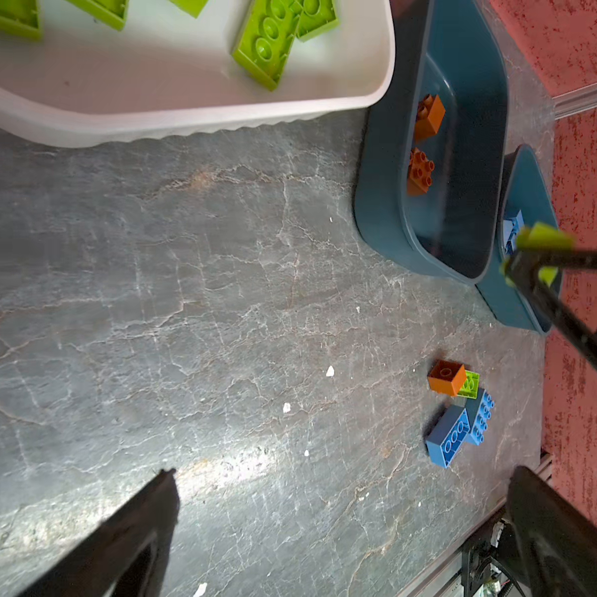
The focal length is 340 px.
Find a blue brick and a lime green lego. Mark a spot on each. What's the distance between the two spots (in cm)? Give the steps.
Blue brick: pixel (445, 440), depth ≈ 37.8 cm
Lime green lego: pixel (265, 38), depth ≈ 22.1 cm
Difference across the image ≈ 35.1 cm
Depth difference = 37.8 − 22.1 = 15.7 cm
Straight-line distance = √(difference across the image² + depth difference²) = √(35.1² + 15.7²) = 38.5 cm
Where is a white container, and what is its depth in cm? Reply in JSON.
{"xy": [83, 88], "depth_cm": 16.7}
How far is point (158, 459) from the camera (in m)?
0.20
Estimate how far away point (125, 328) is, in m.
0.18
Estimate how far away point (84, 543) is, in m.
0.07
